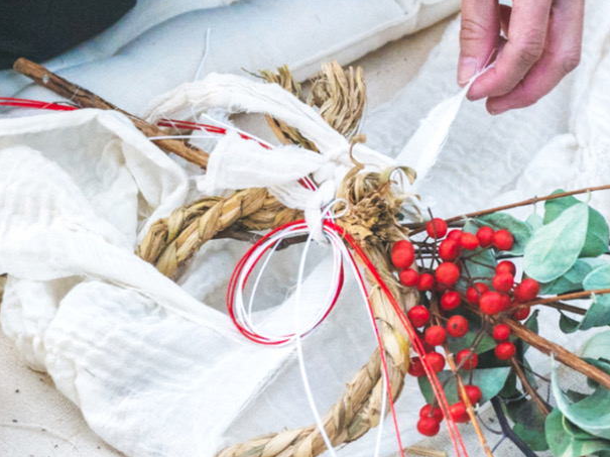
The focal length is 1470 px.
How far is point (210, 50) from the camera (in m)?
0.996
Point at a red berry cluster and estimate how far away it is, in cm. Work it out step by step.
Location: (453, 296)
Opposite edges: (435, 433), (463, 233)
Span in the image = √((463 − 435)² + (433 − 233)²) = 202 px
Actual span ≈ 10.6 cm
Distance = focal length × actual span ÷ span in the image = 1470 × 10.6 ÷ 202 = 77.1 cm
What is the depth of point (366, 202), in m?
0.785
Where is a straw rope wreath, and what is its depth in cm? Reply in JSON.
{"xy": [270, 216], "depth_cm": 84.2}
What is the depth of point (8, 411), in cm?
84.3
